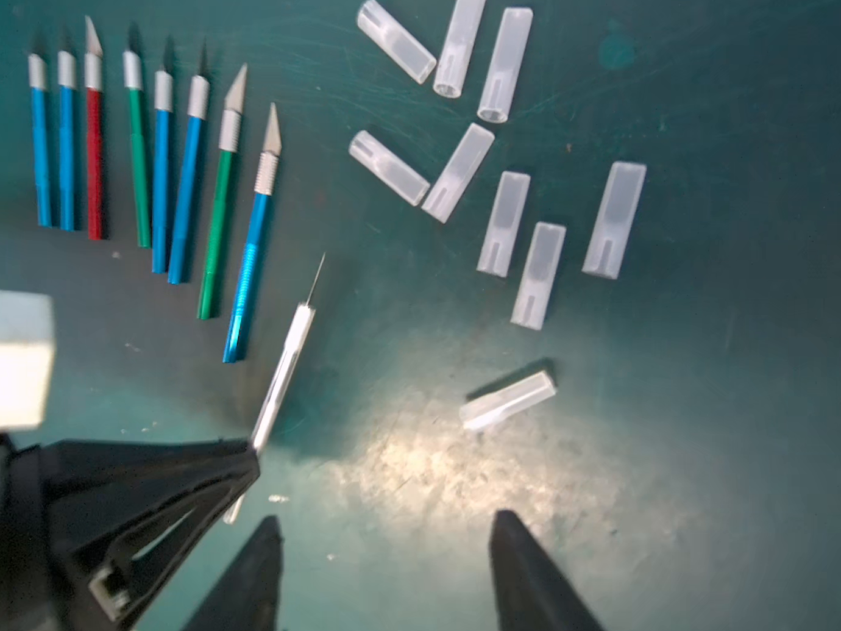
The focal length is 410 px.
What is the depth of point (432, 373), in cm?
19.8
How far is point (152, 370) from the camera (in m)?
0.279
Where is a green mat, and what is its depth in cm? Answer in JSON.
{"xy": [744, 409], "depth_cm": 15.1}
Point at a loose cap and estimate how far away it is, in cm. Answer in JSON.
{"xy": [508, 401], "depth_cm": 18.5}
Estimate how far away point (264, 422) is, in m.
0.229
